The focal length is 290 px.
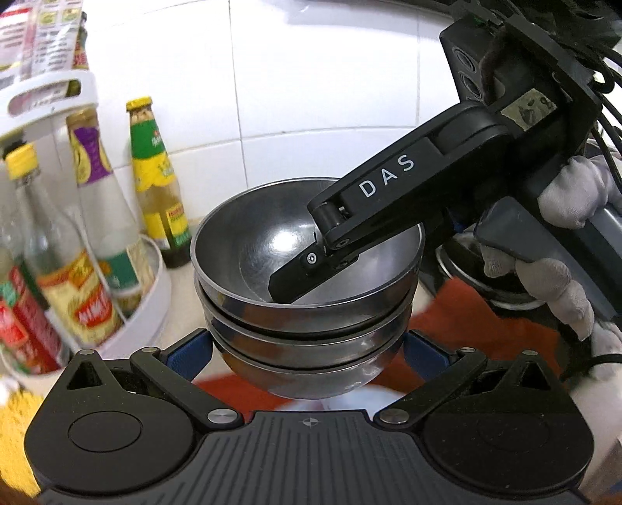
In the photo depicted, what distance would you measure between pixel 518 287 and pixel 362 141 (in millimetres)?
345

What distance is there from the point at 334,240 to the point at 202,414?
2.76 inches

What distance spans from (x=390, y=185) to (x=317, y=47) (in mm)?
409

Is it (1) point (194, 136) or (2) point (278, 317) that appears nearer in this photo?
(2) point (278, 317)

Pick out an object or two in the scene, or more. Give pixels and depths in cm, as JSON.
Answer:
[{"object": "white tiered condiment rack", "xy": [152, 303], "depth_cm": 28.7}]

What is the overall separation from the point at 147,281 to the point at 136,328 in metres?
0.057

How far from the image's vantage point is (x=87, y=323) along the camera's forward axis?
207 millimetres

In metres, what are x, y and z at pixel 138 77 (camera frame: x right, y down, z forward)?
(-0.255, -0.277, 0.309)

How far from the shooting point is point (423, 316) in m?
0.313

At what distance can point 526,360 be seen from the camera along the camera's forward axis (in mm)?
73

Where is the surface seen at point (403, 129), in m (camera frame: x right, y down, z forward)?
(0.172, -0.247, 0.476)

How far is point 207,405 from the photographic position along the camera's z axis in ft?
0.211

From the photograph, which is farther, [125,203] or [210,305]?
[125,203]

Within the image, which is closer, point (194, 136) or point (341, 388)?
point (341, 388)

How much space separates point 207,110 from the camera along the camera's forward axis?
1.231 ft

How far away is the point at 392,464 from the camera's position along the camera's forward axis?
45 millimetres

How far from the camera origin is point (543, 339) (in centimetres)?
22.7

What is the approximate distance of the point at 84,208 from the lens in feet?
0.707
